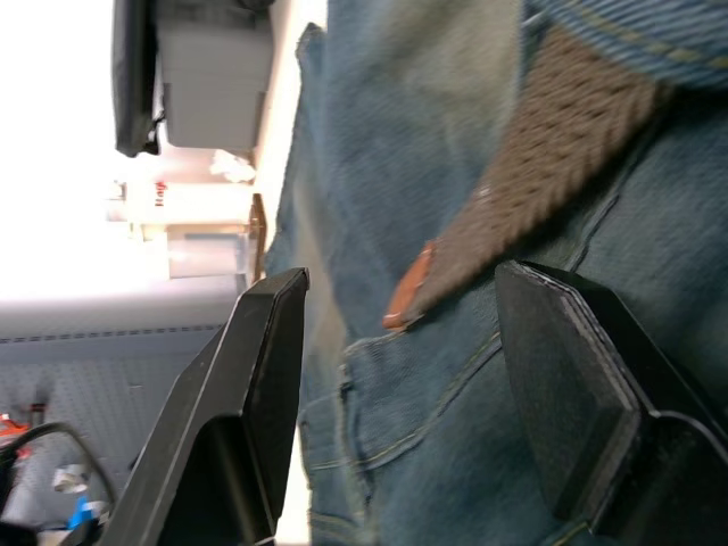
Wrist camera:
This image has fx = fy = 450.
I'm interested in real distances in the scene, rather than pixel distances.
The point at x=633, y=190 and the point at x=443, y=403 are 2.7 inches apart.
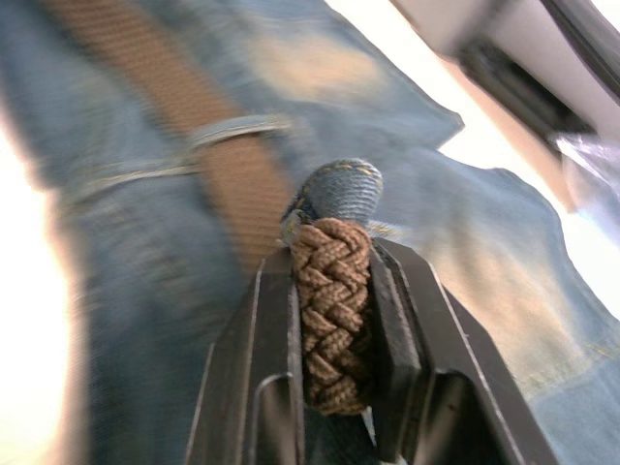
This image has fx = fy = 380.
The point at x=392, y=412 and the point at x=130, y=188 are 6.5 inches apart.
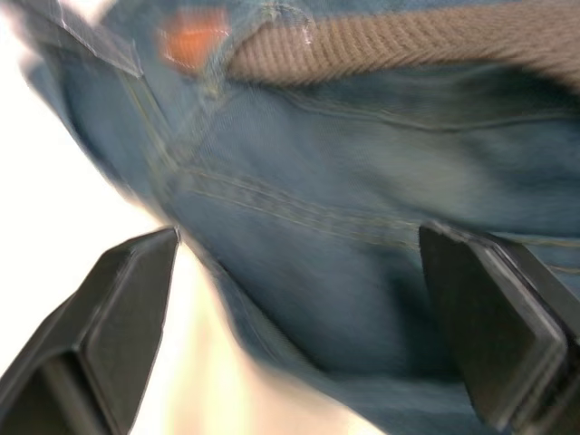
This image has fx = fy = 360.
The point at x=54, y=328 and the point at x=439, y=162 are 4.4 inches apart.
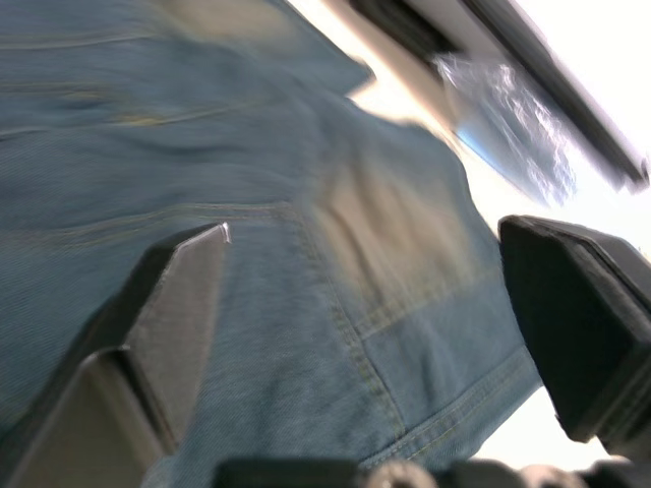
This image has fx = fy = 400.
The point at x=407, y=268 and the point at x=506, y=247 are 7.2 inches apart.
